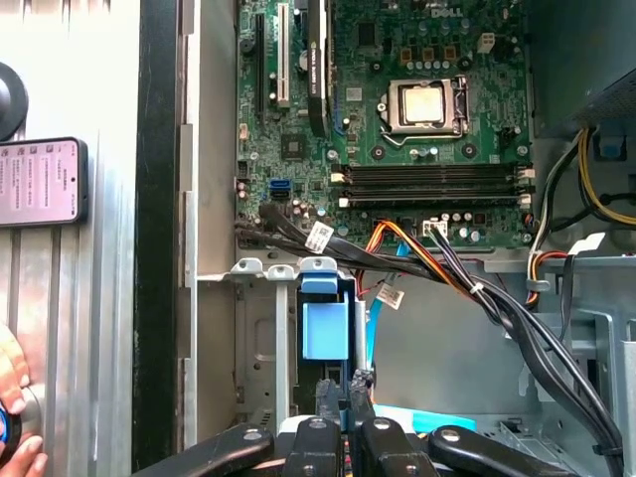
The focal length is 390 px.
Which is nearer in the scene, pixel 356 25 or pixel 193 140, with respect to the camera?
pixel 193 140

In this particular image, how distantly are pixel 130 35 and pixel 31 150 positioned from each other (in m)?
0.140

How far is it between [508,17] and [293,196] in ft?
0.779

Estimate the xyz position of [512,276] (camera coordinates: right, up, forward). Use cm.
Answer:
(16.2, -2.8, 32.5)

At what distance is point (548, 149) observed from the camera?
0.331 meters

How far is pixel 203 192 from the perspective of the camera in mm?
259

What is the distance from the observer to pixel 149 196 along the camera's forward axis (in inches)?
6.89

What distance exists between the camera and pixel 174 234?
17.4cm

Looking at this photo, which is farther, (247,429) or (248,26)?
(248,26)

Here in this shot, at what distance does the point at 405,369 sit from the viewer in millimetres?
337

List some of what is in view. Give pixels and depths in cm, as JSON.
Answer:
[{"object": "motherboard", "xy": [416, 129], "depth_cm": 32.4}]

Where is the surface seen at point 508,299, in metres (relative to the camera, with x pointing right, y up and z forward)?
(0.126, -0.037, 0.258)

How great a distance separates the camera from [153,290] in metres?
0.172

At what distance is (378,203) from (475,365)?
163 mm

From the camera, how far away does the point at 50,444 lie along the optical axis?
35.0 centimetres

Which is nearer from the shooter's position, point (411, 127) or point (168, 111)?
point (168, 111)

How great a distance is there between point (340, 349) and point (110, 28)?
37.6 centimetres

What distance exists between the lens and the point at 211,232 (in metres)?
0.272
